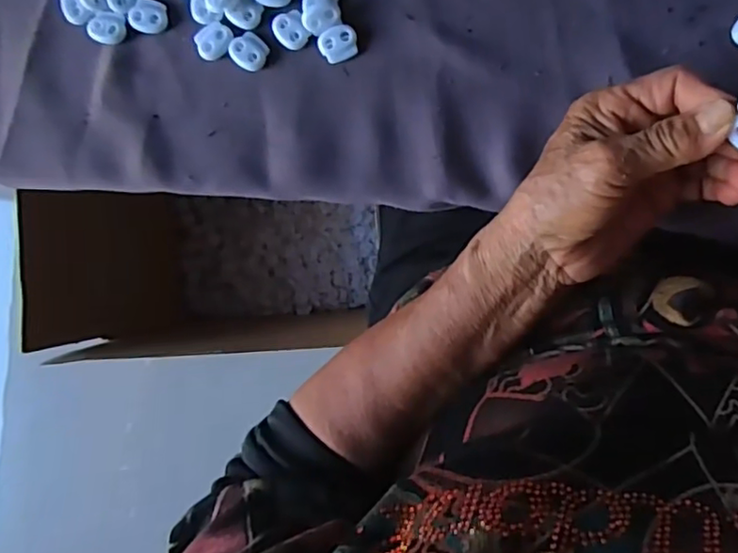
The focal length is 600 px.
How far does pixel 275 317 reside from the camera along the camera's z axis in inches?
34.61

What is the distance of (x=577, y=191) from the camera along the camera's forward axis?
0.24 m

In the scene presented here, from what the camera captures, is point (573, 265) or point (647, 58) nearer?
point (573, 265)

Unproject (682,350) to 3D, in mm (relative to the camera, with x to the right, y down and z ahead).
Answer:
(148, 35, 271)

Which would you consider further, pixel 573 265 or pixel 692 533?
pixel 573 265

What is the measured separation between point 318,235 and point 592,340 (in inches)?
23.49

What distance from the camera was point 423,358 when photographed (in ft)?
0.97

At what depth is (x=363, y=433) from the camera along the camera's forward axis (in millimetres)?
307

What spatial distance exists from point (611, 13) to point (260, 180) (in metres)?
0.22

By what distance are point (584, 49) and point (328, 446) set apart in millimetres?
249

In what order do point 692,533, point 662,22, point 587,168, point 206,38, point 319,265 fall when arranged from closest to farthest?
point 692,533, point 587,168, point 662,22, point 206,38, point 319,265

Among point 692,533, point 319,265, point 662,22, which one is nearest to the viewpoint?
point 692,533

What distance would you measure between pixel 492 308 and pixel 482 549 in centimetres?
11.3

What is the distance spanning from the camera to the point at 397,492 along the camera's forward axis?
23.4 centimetres

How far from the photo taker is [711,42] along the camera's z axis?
295 mm

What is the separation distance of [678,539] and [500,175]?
0.19m

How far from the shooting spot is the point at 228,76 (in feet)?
1.13

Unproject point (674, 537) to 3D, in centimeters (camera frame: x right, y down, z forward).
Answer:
(10.1, 8.5, 19.6)

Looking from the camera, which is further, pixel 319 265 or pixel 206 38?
pixel 319 265

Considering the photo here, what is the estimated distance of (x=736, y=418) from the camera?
238 mm

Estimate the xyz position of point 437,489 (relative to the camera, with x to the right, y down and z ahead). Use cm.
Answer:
(2.6, 7.7, 22.8)

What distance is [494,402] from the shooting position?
0.28m

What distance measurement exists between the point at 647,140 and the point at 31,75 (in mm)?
348
